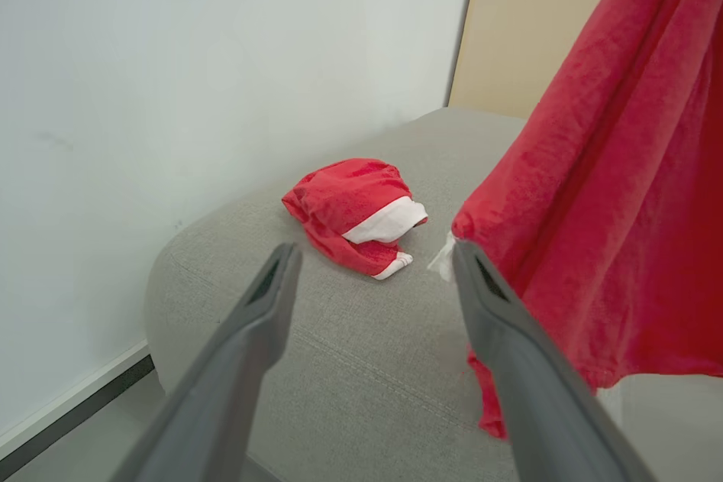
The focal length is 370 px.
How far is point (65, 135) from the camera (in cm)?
43.7
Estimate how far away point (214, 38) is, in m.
0.567
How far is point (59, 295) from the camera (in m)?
0.490
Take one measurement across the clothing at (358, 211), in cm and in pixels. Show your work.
Real span ≈ 15.1 cm
Edge pixels: (326, 167), (400, 268)
Span in pixels = √((400 - 326)² + (268 - 167)²) = 125 px
